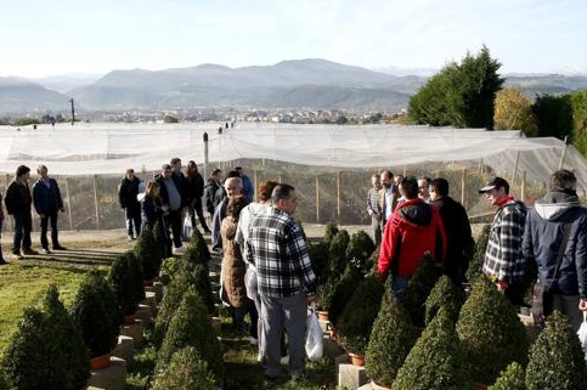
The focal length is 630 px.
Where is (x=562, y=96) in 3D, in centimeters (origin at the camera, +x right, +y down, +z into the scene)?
(1383, -507, 3232)

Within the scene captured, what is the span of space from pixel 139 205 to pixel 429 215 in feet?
31.4

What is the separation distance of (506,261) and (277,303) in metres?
2.29

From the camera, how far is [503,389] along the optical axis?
3.40 m

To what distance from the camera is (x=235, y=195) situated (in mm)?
7675

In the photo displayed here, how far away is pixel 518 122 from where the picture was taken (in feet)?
107

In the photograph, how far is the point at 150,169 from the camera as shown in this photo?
16645mm

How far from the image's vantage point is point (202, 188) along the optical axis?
14.8 metres

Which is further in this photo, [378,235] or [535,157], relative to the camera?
[535,157]

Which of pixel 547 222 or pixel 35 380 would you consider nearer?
pixel 35 380

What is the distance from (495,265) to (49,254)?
1010 centimetres

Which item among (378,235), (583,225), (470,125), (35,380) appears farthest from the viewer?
(470,125)

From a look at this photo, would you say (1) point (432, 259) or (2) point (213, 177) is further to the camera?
(2) point (213, 177)

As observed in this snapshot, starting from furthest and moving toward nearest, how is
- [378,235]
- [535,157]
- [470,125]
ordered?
1. [470,125]
2. [535,157]
3. [378,235]

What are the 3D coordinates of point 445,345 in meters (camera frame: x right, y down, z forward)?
(1.00, 0.99, 4.10)

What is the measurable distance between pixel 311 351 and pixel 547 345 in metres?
2.51

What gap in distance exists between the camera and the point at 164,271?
10.1 meters

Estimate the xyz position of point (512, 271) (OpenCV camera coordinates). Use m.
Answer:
(2.16, 0.76, 6.17)

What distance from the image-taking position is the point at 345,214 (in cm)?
1842

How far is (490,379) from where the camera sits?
4.71 meters

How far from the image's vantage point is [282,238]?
589 centimetres

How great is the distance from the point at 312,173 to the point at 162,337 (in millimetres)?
12383

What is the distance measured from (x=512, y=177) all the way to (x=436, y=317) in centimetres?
1348
